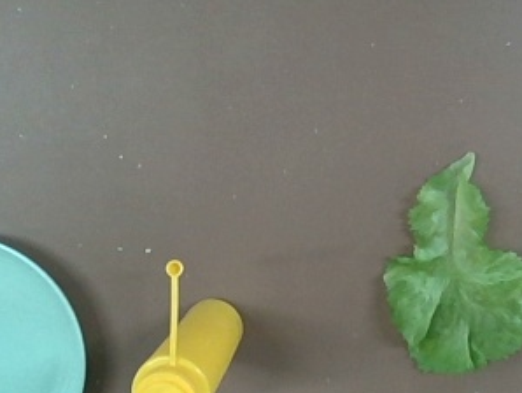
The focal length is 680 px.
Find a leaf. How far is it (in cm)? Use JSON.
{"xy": [466, 306], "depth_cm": 52.8}
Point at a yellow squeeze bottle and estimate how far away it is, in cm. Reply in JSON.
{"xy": [174, 386], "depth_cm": 39.3}
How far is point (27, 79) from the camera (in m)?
0.530
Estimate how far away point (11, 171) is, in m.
0.538
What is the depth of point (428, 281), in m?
0.524
